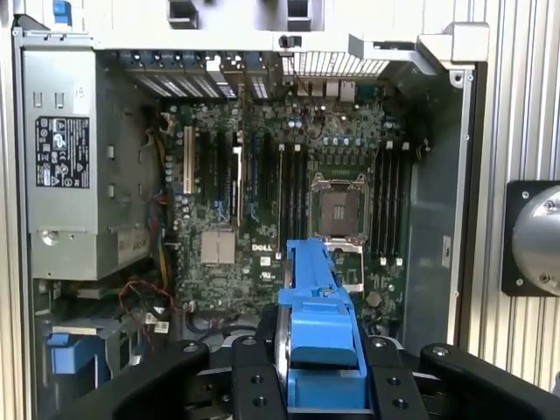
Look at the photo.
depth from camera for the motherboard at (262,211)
45.7 centimeters
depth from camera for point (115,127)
34.3 centimeters
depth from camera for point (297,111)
44.3 centimeters
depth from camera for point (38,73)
30.3 centimeters
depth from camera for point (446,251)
33.9 centimeters
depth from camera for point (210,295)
47.1 centimeters
